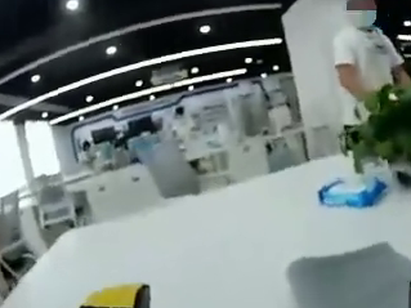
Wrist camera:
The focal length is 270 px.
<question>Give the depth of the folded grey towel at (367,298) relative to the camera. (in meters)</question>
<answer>Roughly 0.25 metres</answer>
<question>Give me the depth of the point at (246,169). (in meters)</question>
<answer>Roughly 2.90 metres</answer>
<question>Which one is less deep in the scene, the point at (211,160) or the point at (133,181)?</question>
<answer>The point at (133,181)</answer>
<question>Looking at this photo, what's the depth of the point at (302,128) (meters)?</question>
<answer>Roughly 3.21 metres</answer>
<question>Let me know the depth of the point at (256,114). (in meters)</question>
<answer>Roughly 3.76 metres</answer>
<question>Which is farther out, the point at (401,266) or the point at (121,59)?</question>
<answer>The point at (121,59)</answer>
